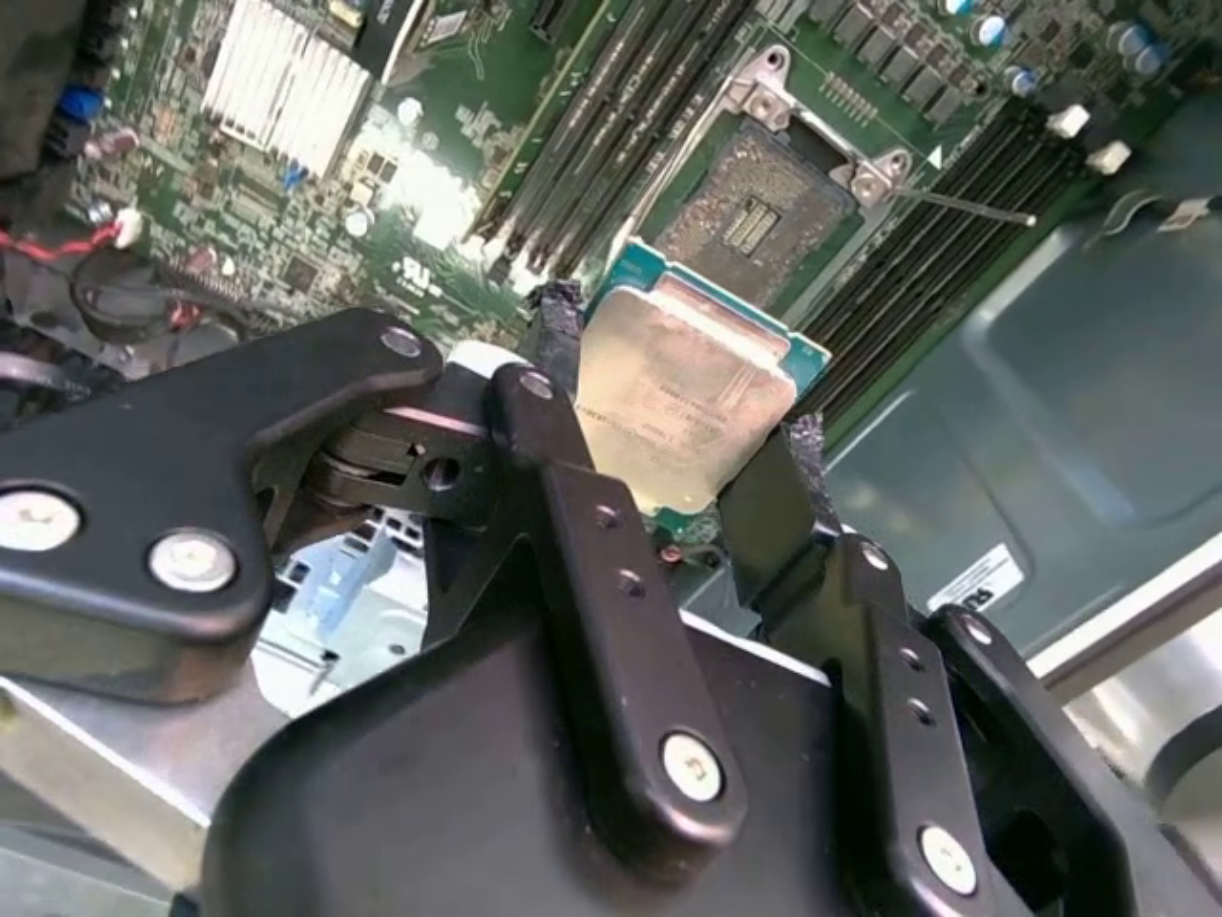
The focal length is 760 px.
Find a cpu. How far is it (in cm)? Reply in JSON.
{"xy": [678, 383], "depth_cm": 14.2}
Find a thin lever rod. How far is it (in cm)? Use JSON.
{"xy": [976, 207], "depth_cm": 26.6}
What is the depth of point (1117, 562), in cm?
18.6
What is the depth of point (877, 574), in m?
0.116
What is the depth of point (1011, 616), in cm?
20.8
